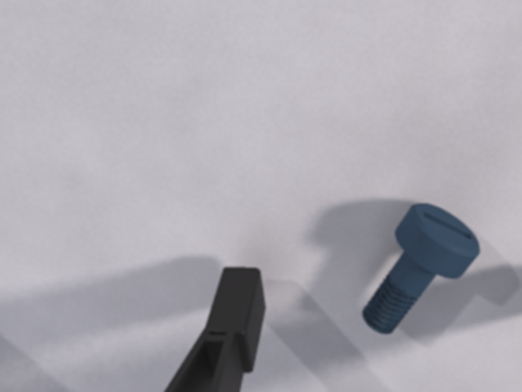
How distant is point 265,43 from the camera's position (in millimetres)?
110

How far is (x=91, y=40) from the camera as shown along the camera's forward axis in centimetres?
11.7

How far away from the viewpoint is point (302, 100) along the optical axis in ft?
0.374

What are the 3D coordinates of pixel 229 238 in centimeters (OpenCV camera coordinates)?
(-0.8, 1.1, 13.4)

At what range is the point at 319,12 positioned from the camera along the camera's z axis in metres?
0.105

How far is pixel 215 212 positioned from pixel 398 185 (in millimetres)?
47

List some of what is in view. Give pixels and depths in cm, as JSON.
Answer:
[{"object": "bolt", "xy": [431, 251], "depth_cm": 10.5}]

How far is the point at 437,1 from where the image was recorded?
10.0cm

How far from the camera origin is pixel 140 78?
0.389 ft

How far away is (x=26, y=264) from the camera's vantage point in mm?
149

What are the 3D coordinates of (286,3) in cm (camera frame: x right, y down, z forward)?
(0.6, -3.9, 10.6)

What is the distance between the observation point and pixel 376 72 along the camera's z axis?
108mm
